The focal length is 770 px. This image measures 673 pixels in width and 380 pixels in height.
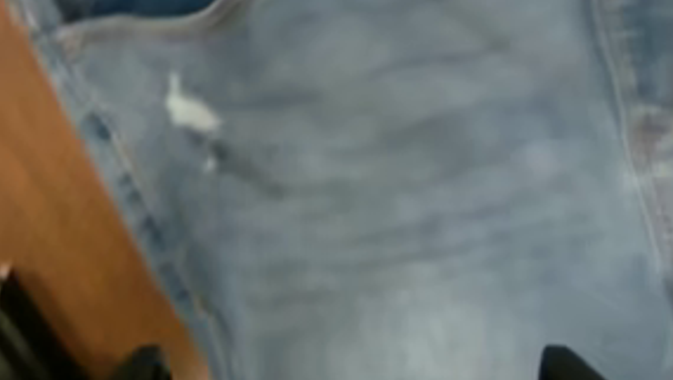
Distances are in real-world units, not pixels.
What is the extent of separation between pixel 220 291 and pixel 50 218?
8.1 cm

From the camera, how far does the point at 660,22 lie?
0.29 metres

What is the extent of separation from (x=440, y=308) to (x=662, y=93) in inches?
5.53

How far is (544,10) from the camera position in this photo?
0.29 meters

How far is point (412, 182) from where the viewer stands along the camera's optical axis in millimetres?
331

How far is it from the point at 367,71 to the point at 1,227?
173 millimetres

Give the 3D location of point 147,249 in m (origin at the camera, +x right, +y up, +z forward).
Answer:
(-0.083, -0.025, 0.347)

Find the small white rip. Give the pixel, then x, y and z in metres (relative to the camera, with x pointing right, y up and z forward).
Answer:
[185, 112], at (-0.061, 0.032, 0.311)

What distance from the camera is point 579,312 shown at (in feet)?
1.22

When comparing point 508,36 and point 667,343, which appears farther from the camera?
point 667,343

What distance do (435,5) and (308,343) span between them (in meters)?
0.18

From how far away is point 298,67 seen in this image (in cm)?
30.2

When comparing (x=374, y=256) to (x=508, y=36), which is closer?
(x=508, y=36)

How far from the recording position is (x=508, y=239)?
34.8 centimetres

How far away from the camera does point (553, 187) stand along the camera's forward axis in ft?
1.10

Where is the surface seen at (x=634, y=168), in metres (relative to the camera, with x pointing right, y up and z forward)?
(0.130, 0.009, 0.330)

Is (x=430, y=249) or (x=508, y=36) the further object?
(x=430, y=249)

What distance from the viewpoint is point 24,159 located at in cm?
32.1
